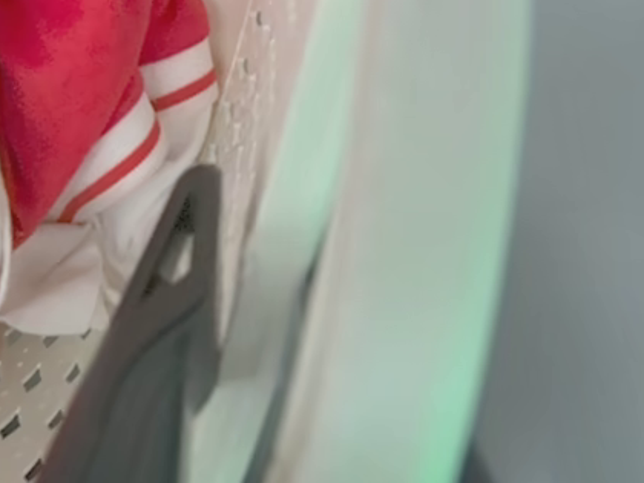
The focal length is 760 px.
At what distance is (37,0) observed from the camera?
0.15m

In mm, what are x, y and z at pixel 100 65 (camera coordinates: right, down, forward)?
(-49, -39, 160)

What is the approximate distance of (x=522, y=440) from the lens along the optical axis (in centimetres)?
37.8

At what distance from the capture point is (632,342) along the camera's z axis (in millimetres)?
354

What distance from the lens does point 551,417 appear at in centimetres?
36.8

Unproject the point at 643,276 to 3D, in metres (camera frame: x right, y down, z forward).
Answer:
(0.137, 0.014, 0.343)

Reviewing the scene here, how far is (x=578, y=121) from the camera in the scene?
1.038 ft

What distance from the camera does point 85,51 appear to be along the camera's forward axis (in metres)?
0.16

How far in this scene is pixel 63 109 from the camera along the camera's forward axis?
163 millimetres

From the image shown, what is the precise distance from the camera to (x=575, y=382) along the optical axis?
1.182 ft

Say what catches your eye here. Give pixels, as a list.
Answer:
- handle (408, 244)
